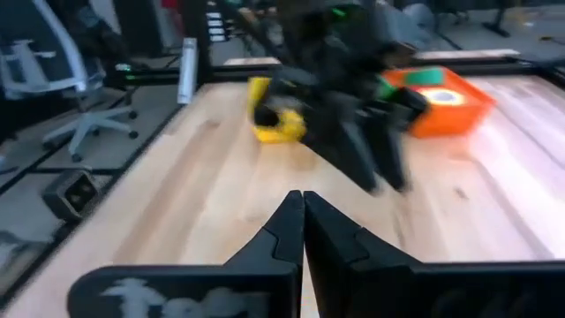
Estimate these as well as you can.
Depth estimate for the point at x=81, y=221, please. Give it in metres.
0.334 m
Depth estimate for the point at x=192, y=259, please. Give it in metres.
0.288 m
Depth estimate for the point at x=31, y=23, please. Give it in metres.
1.708 m
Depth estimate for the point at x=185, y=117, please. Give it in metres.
0.545 m
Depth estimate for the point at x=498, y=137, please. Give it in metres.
0.415 m
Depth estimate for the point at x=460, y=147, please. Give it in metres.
0.402 m
